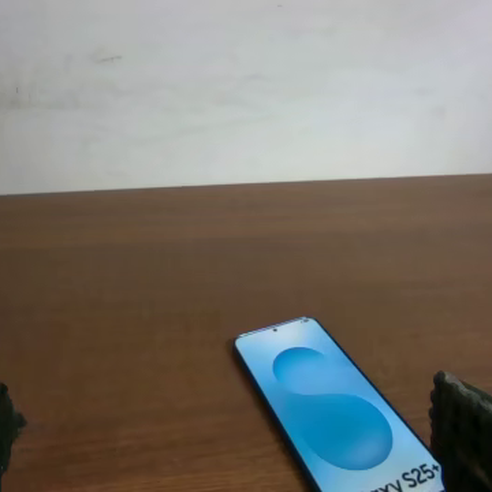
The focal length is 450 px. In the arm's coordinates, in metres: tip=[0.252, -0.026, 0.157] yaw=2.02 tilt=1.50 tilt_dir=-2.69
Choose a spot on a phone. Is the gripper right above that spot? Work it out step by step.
Phone: at (360, 450)
Going straight down, the gripper lands: below the picture
Error right in the picture ~ 0.085 m
Error up in the picture ~ 0.108 m
Picture right, in the arm's axes = (cos(yaw), sin(yaw)) = (cos(2.02), sin(2.02)) = (-0.434, 0.901)
Picture up, in the arm's axes = (-sin(yaw), cos(yaw)) = (-0.901, -0.434)
Move = error right * picture right + error up * picture up = 0.085 * (-0.434, 0.901) + 0.108 * (-0.901, -0.434) = (-0.134, 0.030) m
Target = tip + move = (0.252, -0.026) + (-0.134, 0.030) = (0.118, 0.004) m
Length of the move = sqrt((-0.134)**2 + 0.030**2) = 0.137 m
Lined up (within 0.02 m)? 0.137 >= 0.02, so no
